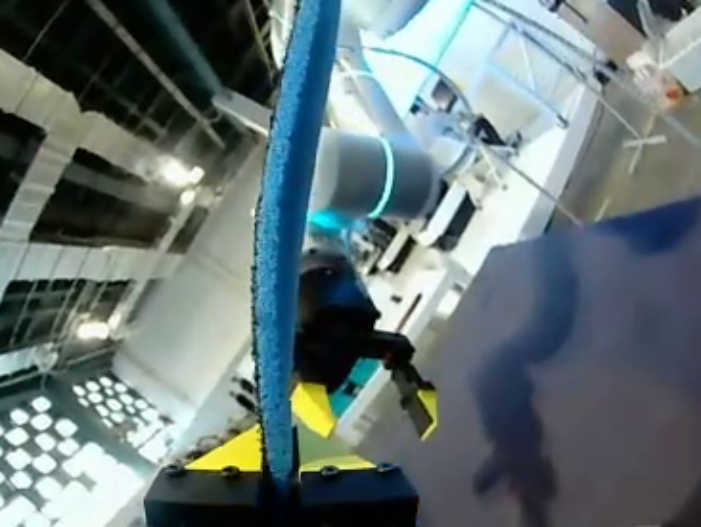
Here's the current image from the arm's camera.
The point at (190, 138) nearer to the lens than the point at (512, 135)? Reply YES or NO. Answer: NO.
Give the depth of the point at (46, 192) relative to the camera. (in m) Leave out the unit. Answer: 4.84
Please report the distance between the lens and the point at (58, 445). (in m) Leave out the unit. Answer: 5.99
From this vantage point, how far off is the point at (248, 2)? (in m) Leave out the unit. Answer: 6.30
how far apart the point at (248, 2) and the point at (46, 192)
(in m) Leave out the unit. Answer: 4.96
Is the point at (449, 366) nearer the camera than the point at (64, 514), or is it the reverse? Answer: point at (449, 366)
